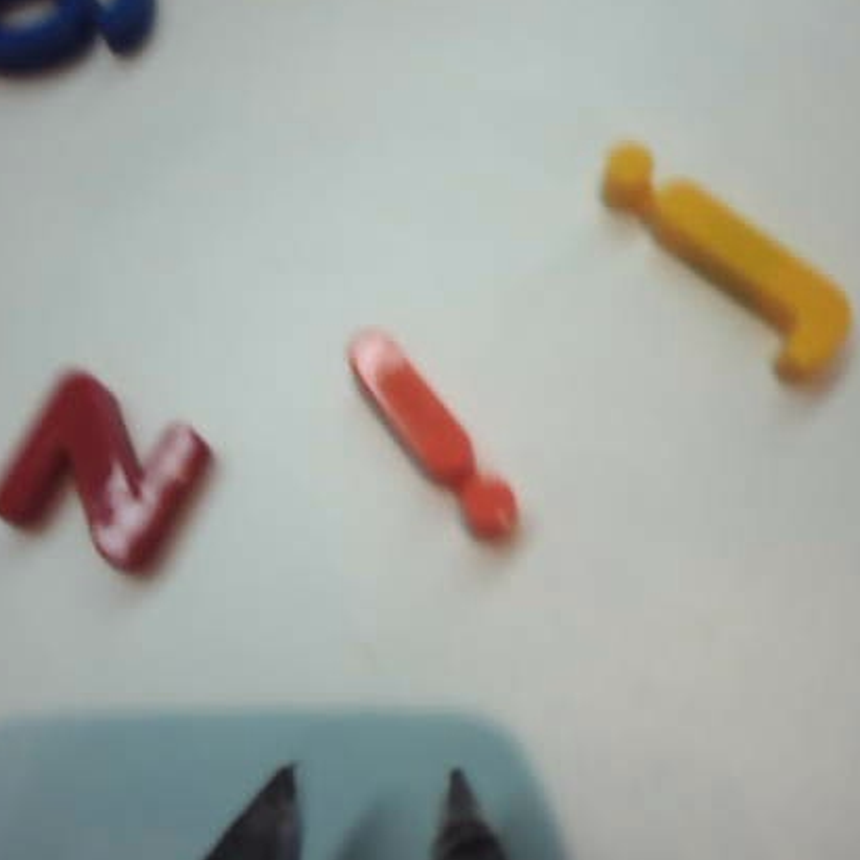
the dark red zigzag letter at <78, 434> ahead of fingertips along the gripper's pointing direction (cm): 4.5
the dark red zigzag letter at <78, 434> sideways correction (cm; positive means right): -4.2
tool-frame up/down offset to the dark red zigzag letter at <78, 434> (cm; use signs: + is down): -1.7
